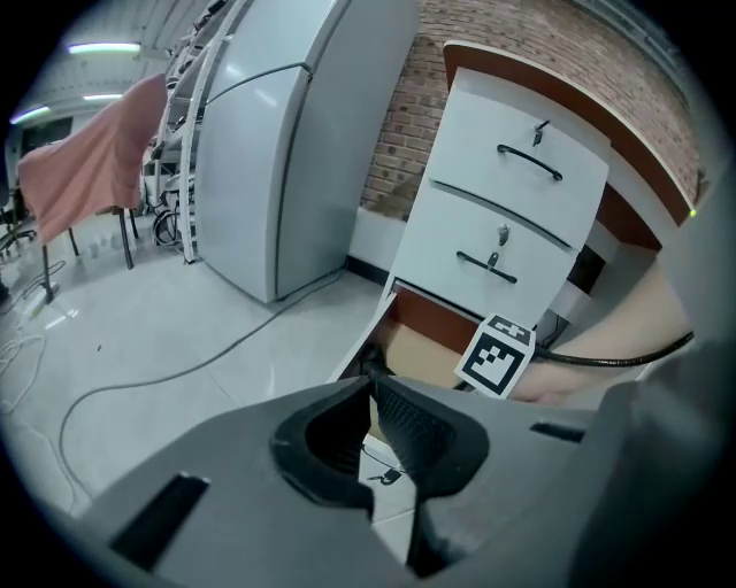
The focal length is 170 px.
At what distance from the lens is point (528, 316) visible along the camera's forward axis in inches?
9.87

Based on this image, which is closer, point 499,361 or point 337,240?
point 499,361

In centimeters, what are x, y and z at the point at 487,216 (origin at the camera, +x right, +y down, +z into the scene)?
(19.1, -12.4, 23.6)

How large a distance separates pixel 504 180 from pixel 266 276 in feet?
1.891

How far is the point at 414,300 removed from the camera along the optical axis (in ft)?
1.252

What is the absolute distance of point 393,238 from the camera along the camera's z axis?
83.7 cm

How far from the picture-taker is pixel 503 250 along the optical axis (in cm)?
24.1

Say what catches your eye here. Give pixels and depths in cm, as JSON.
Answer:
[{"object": "grey cabinet", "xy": [276, 149], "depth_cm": 28.7}]

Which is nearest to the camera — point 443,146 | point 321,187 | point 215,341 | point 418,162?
point 443,146

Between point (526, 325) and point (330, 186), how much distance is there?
2.205 feet

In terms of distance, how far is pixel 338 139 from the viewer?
446 millimetres

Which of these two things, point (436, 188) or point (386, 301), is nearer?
point (436, 188)

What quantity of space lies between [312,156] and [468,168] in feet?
1.336

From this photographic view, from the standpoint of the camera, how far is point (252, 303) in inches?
20.83

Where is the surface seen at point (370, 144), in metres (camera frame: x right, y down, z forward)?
(0.007, -0.646, 0.617)

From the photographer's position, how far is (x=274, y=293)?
51.9cm

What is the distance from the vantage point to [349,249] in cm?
94.0

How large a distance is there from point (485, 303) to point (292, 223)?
0.525 meters
